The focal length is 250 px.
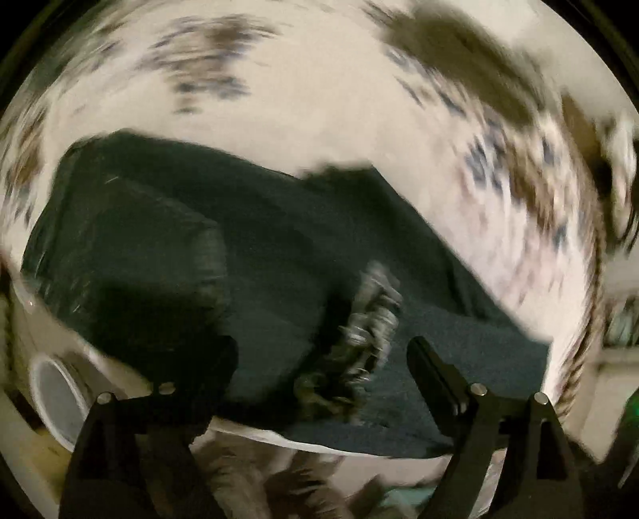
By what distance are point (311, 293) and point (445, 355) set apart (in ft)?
0.41

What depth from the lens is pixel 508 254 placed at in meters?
0.20

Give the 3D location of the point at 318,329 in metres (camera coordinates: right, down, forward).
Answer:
(-0.003, 0.036, 0.146)

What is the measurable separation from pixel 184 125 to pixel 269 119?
0.07 meters

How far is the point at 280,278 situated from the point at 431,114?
226 mm

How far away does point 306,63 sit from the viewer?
182 mm

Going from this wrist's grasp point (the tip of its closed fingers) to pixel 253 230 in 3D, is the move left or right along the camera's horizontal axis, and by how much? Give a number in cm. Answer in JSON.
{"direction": "left", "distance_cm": 4.3}

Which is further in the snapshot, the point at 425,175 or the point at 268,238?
the point at 425,175

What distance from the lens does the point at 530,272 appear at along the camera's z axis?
20.2 cm

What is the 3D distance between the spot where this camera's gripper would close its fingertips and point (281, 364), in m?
0.03

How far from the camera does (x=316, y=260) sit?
0.497ft

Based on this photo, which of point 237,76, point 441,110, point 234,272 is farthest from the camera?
point 441,110

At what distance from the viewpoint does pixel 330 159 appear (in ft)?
0.56

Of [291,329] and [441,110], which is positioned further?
[441,110]

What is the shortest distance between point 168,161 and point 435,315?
0.23 meters

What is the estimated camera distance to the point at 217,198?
0.459ft

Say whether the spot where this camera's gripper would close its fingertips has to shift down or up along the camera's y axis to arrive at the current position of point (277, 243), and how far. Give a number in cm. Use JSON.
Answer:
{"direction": "up", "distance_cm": 5.1}

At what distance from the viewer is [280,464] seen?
48.4 cm

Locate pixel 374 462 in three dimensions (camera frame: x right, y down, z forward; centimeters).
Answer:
(15.1, 56.4, 54.0)

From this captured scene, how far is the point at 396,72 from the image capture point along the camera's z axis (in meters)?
0.20

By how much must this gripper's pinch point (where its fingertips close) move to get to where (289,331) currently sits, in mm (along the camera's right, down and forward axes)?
(-20, 1, 10)

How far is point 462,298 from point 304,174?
0.529 feet

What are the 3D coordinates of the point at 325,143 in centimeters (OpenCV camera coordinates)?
(0.2, -9.9, 17.1)

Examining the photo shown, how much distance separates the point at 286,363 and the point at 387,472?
734mm

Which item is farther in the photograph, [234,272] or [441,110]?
[441,110]

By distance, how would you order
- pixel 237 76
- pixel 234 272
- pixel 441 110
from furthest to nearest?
pixel 441 110 > pixel 237 76 > pixel 234 272

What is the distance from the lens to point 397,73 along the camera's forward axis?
0.20 meters
